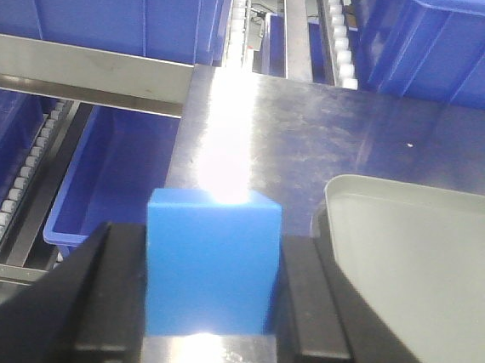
Does the blue block at (211, 248) fit in 0.63 inches of space side to side? Reply YES or NO.
Answer:
NO
In terms of distance to the camera, which is greater: the big blue crate at (166, 22) or the blue block at (211, 248)?
Answer:
the big blue crate
If you stretched a string from the blue block at (211, 248) straight to the big blue crate at (166, 22), how long would it be, in inches?
Answer:
roughly 18.9 inches
